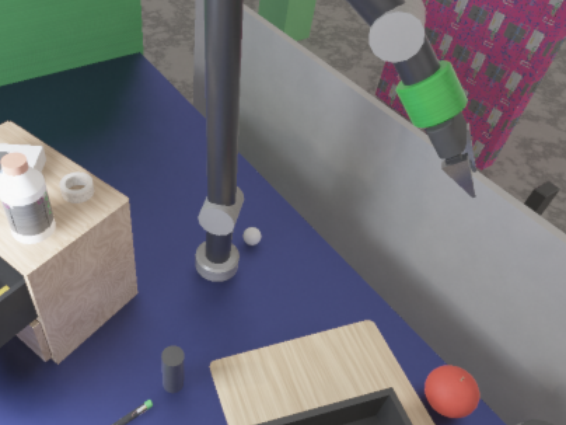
The z-distance from the camera to the marker seen at (123, 421) is 29 inches.
The cylinder seen at (173, 369) lies at roughly 29 inches from the camera.
Of pixel (303, 380) and the bottle seen at (25, 199), the one with the larger depth is pixel (303, 380).
A straight line from the cylinder seen at (173, 369) to the bottle seen at (25, 199) would be 13 inches long.
The picture puts pixel (108, 236) at a depth of 29 inches.
